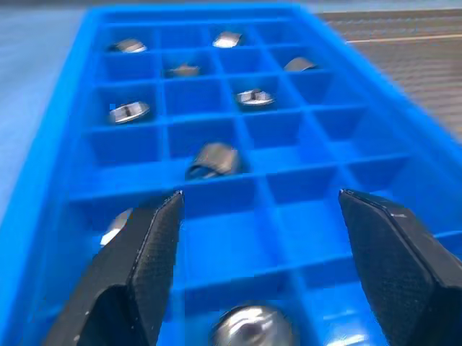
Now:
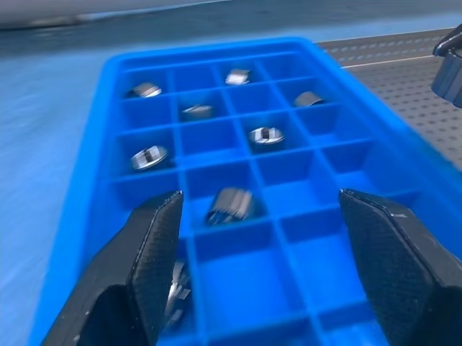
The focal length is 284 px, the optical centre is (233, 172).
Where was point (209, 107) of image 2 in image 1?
[196, 67]
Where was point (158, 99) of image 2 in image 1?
[141, 56]
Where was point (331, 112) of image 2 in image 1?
[324, 78]
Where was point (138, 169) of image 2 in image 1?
[116, 123]
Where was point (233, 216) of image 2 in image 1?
[216, 171]
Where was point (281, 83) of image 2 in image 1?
[273, 49]
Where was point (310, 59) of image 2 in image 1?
[304, 24]
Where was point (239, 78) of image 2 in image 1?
[229, 41]
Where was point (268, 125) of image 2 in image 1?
[257, 88]
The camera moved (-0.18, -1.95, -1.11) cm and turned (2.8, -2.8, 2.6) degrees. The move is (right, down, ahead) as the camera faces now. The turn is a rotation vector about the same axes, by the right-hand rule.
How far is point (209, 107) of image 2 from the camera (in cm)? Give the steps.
In image 1: (196, 67)
Lens distortion: small
Without the rotation = (196, 67) rotated by (-2.8, 2.8, -2.6) degrees = (206, 84)
Shift in y = 84 - 107 = -23 px
Pixels from centre = 84 - 172 = -88 px
Depth = (focal length * move down - pixels from centre * move ahead) / shift = (284 * (-1.95) - (-88) * (-1.11)) / (-23) = (-553.8 - 97.68) / (-23) = -651.48 / (-23) = 28.3 cm
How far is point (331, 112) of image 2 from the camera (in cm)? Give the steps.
In image 1: (324, 78)
Lens distortion: small
Without the rotation = (324, 78) rotated by (-2.8, 2.8, -2.6) degrees = (334, 87)
Shift in y = 87 - 112 = -25 px
Pixels from centre = 87 - 172 = -85 px
Depth = (focal length * move down - pixels from centre * move ahead) / shift = (284 * (-1.95) - (-85) * (-1.11)) / (-25) = (-553.8 - 94.35) / (-25) = -648.15 / (-25) = 25.9 cm
